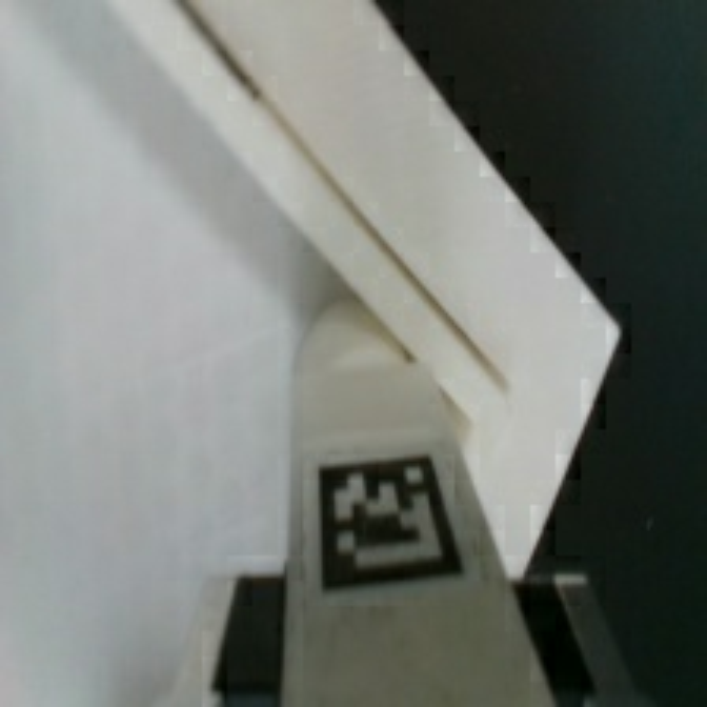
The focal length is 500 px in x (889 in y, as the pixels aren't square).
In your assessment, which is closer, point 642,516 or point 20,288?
point 20,288

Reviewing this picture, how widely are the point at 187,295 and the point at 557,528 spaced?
0.398ft

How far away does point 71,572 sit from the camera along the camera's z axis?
5.52 inches

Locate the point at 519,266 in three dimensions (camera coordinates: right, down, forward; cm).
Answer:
(3.7, -1.1, 11.5)

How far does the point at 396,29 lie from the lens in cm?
13.0

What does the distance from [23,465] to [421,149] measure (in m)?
0.114

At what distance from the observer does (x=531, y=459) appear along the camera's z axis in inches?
4.89

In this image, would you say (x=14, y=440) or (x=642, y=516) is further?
(x=642, y=516)

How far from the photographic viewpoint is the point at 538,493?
0.126 m

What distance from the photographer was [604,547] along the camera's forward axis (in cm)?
16.7

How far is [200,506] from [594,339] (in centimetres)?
10.7

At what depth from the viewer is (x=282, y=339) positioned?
0.449 ft

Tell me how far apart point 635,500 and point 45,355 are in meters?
0.178

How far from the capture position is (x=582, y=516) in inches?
6.44

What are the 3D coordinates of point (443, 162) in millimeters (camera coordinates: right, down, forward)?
(18, -23, 108)

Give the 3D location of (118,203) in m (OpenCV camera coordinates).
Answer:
(-0.060, -0.020, 0.126)

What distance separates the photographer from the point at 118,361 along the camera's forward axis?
0.433ft

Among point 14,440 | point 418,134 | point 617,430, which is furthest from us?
point 617,430

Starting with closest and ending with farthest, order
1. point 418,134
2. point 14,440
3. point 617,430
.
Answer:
point 418,134 → point 14,440 → point 617,430

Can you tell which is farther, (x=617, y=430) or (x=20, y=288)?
(x=617, y=430)

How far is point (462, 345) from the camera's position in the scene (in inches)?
4.59
